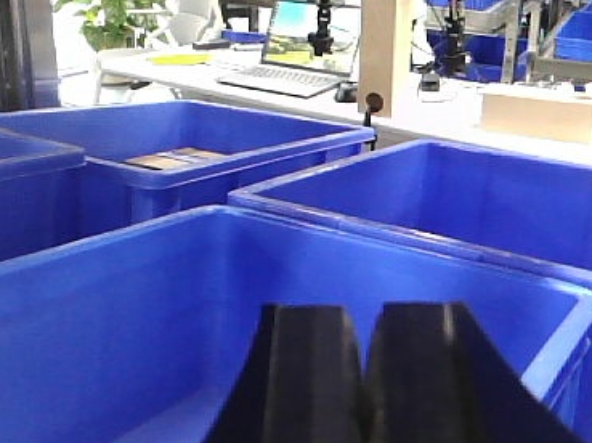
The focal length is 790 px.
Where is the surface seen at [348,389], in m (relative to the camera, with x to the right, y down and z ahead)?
(0.007, 0.020, 0.100)

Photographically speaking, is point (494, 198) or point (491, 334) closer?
point (491, 334)

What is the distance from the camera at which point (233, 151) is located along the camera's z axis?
46.16 inches

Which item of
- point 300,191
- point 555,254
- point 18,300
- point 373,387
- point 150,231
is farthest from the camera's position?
point 555,254

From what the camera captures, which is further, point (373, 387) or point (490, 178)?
point (490, 178)

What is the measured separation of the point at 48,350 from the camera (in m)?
0.512

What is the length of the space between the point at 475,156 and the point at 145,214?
1.484 ft

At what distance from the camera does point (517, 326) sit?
532mm

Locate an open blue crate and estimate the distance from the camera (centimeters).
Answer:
[55, 377], 52.2 centimeters

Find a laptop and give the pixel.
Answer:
(286, 71)

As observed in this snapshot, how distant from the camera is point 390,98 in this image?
1.757 meters

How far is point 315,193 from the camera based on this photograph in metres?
0.768

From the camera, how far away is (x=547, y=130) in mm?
1603

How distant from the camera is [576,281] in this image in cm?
52.2

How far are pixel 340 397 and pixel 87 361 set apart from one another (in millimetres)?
473

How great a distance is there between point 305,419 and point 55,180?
2.237 ft

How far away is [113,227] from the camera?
0.760 metres

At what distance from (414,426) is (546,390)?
336 millimetres

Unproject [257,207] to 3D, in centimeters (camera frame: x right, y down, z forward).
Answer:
(-3.1, -1.1, 64.3)
